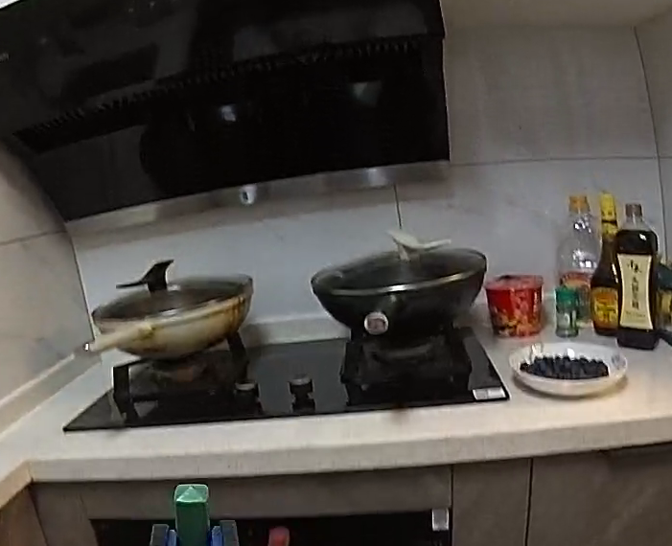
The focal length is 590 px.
> Looking at this photo, what's the depth of the spot at pixel 340,244?
[a] 2.0 m
[b] 1.4 m
[c] 0.9 m
[b]
> nearer the camera? the spot at pixel 34,37 or the spot at pixel 489,184
[a] the spot at pixel 34,37
[b] the spot at pixel 489,184
[a]
> Where along the depth axis is the spot at pixel 34,389, counting from the camera?
[a] 0.7 m
[b] 1.1 m
[c] 1.8 m
[d] 0.4 m
[b]
> In terms of depth, which comes first from the camera: the spot at pixel 94,69 or the spot at pixel 469,228?
[a] the spot at pixel 94,69
[b] the spot at pixel 469,228
[a]
> What is the distance between the camera and the spot at pixel 237,244?
[a] 2.3 m
[b] 1.4 m
[c] 0.8 m
[b]
> how far between the spot at pixel 94,69 and the spot at pixel 237,244
[a] 1.0 m
[b] 1.7 m
[c] 0.5 m
[c]
